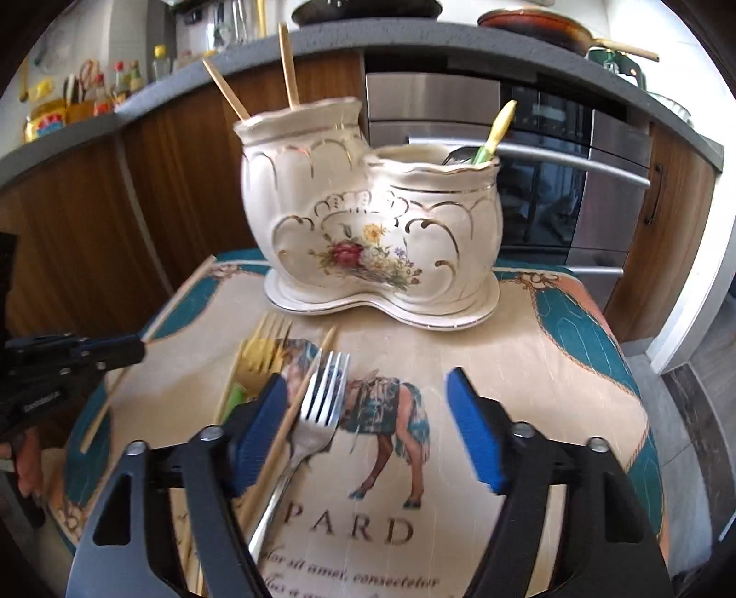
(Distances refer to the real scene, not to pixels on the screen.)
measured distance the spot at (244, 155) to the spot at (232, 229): 352 mm.
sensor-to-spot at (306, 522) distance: 104 mm.
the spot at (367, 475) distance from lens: 123 mm.
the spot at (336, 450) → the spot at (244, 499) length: 59 mm.
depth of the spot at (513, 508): 44 mm.
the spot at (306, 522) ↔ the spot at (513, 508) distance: 104 mm.
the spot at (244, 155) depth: 147 mm.
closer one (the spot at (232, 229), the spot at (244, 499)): The spot at (244, 499).
